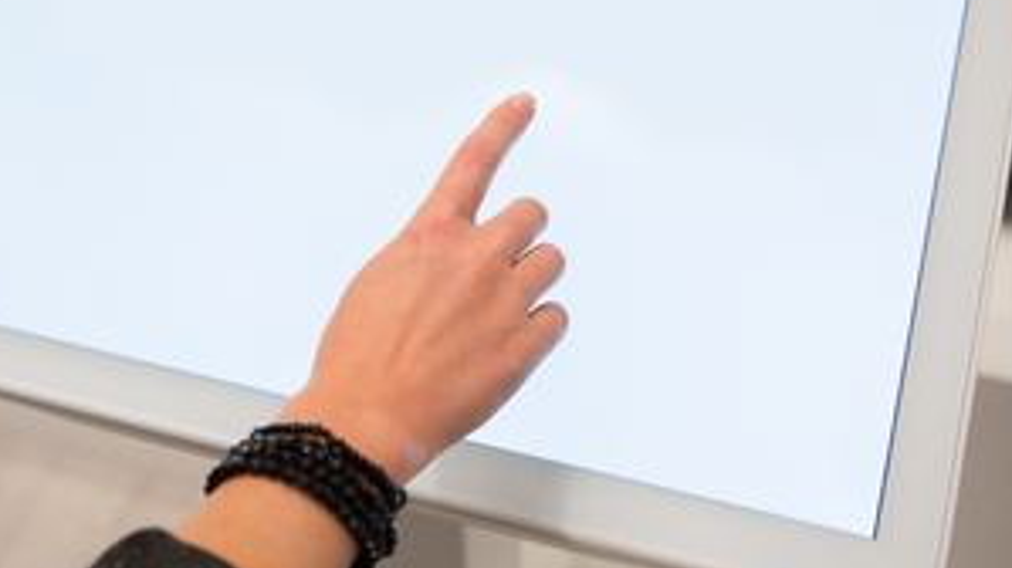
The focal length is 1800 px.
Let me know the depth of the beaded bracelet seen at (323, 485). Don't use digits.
six hundred ninety-one millimetres
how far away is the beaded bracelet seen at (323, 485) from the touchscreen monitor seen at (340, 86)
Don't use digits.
two hundred sixty-three millimetres
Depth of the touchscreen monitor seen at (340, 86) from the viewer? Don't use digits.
eight hundred ninety-five millimetres
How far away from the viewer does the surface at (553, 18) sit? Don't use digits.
eight hundred seventy-four millimetres
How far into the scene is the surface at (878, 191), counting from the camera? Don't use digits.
eight hundred three millimetres
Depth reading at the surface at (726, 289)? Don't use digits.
eight hundred eleven millimetres
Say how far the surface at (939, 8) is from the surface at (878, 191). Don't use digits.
ninety millimetres
